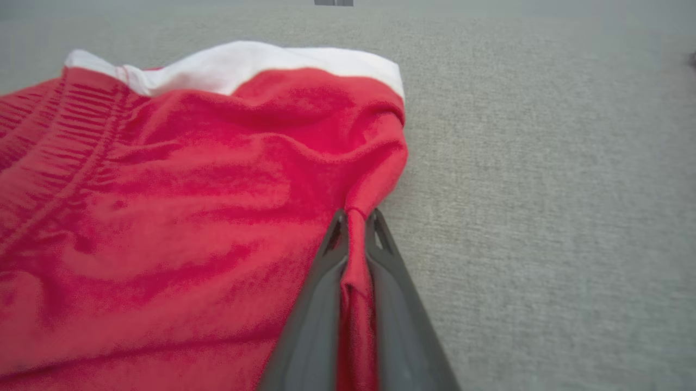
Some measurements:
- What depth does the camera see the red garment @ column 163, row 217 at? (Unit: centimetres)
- Roughly 10.8 cm from the viewpoint.
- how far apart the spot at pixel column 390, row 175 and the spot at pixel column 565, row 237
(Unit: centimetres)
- It's about 7.3 cm.
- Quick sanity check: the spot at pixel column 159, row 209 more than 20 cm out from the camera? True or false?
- false
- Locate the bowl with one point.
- I can't spot any bowl.
